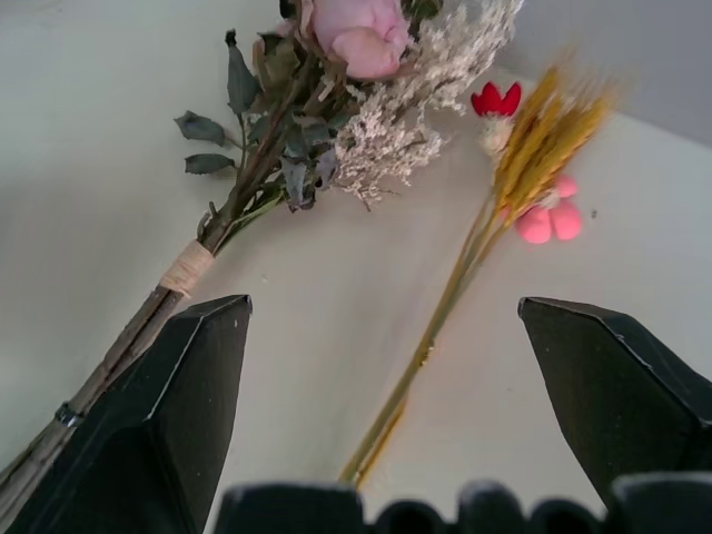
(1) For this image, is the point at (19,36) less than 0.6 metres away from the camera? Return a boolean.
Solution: true
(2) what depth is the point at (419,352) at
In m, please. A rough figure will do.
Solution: 0.21 metres
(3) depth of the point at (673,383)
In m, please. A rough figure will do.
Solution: 0.06 metres
